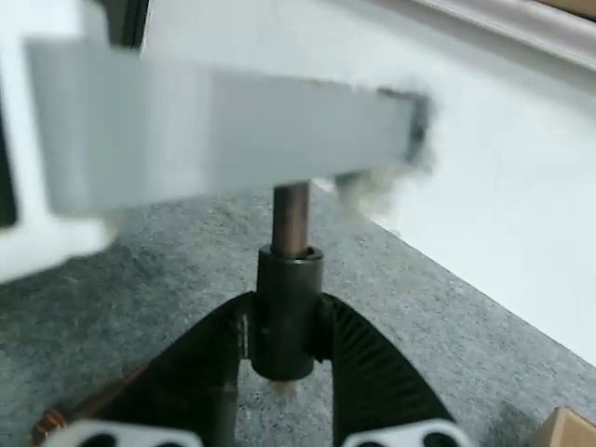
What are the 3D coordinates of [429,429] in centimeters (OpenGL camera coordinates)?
(2.2, -3.7, -7.6)

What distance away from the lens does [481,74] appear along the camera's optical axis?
41.0 centimetres

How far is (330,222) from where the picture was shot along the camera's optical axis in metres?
0.468

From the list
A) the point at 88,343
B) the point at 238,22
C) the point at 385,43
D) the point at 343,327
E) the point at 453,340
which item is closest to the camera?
the point at 343,327

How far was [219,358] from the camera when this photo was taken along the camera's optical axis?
9.6cm

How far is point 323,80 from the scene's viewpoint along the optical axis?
0.506 meters

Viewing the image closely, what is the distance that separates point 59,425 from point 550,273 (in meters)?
0.421

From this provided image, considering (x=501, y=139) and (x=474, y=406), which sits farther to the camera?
(x=501, y=139)

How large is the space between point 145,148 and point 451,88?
41.2 cm

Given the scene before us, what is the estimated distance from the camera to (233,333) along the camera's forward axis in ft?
0.353

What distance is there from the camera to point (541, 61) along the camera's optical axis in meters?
0.381

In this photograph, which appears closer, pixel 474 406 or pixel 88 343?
pixel 88 343

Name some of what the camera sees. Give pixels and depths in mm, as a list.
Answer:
- black sleeve (287, 279): 117 mm

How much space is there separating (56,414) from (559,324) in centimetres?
43.2

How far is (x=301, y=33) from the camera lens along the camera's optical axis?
51.0 centimetres

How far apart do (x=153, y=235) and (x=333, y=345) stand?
0.268 meters

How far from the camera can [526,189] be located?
411 mm

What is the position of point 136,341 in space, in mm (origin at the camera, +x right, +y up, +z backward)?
(-102, -70, -250)
